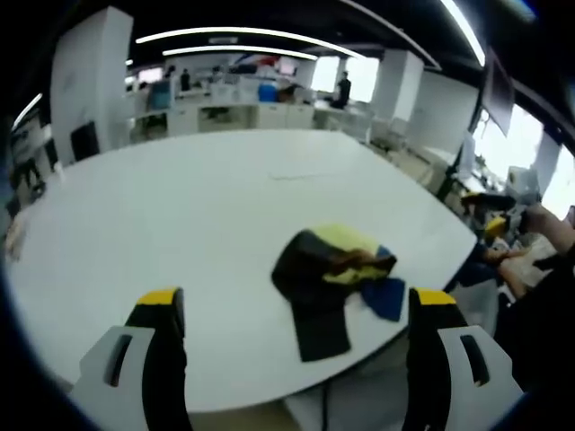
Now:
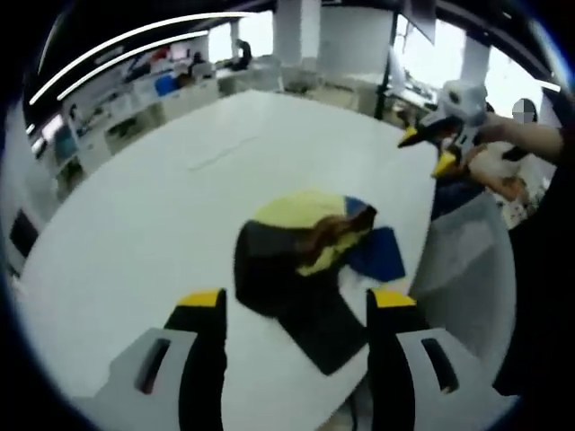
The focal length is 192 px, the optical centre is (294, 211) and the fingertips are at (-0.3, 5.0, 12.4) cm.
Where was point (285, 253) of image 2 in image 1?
[322, 257]
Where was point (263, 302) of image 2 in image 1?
[290, 285]
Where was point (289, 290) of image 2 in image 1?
[311, 286]
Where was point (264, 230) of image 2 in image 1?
[314, 239]
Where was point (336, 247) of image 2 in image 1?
[357, 272]
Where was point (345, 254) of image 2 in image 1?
[362, 282]
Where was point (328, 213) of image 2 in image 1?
[362, 247]
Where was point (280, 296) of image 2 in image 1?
[303, 288]
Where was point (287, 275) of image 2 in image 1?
[315, 275]
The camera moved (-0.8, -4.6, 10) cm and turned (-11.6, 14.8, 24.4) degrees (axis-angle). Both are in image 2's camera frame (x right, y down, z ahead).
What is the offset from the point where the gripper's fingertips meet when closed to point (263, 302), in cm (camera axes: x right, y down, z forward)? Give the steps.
In image 1: (290, 285)
Lens distortion: small
With the camera's turn undone = (290, 285) rotated by (11.6, -14.8, -24.4) degrees = (264, 250)
Parallax in y = 250 − 302 = -52 px
Pixels from centre = 250 − 211 = 39 px
Depth = (focal length × move down − pixels from centre × move ahead) ÷ parallax = (192 × (-4.6) − 39 × 10) ÷ (-52) = (-883.2 − 390) ÷ (-52) = -1273.2 ÷ (-52) = 24.5 cm
Right of the camera ≈ -4.4 cm
Down from the camera ≈ 12.8 cm
From the fingertips = (right, down, depth) − fingertips = (-4.4, 12.8, 24.5) − (-0.3, 5.0, 12.4) = (-4.1, 7.8, 12.1) cm
Is that point where the fingertips would close? no
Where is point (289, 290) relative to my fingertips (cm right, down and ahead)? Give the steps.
In image 1: (311, 286)
Lens distortion: small
With the camera's turn undone = (311, 286) rotated by (11.6, -14.8, -24.4) degrees = (283, 242)
Parallax in y = 242 − 290 = -48 px
Pixels from centre = 242 − 211 = 31 px
Depth = (focal length × move down − pixels from centre × move ahead) ÷ parallax = (192 × (-4.6) − 31 × 10) ÷ (-48) = (-883.2 − 310) ÷ (-48) = -1193.2 ÷ (-48) = 24.9 cm
Right of the camera ≈ -0.7 cm
Down from the camera ≈ 10.9 cm
From the fingertips = (right, down, depth) − fingertips = (-0.7, 10.9, 24.9) − (-0.3, 5.0, 12.4) = (-0.4, 5.9, 12.5) cm
Is that point where the fingertips would close? no
